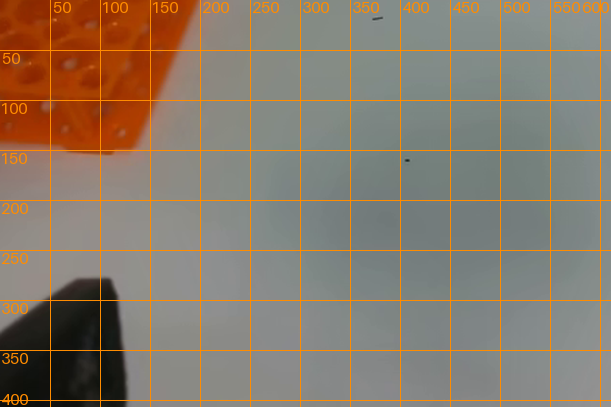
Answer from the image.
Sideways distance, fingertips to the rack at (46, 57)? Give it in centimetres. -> left 17.9 centimeters
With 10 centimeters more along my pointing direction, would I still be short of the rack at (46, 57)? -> yes
